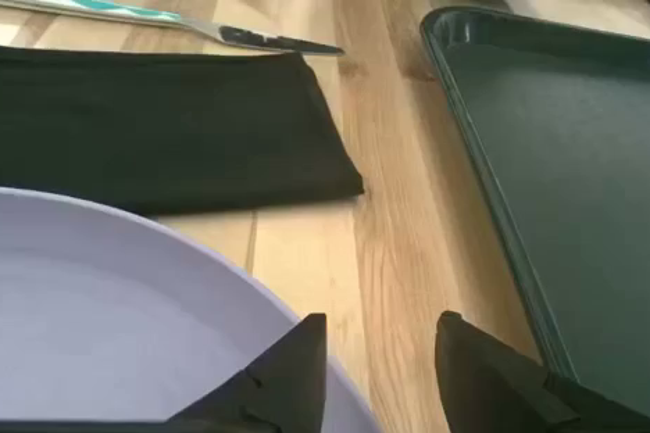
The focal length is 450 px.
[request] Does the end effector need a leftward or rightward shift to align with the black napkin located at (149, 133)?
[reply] left
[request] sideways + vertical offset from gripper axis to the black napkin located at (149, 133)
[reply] 10.1 cm to the left; 3.3 cm up
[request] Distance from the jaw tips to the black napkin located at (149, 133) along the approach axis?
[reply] 12.6 cm
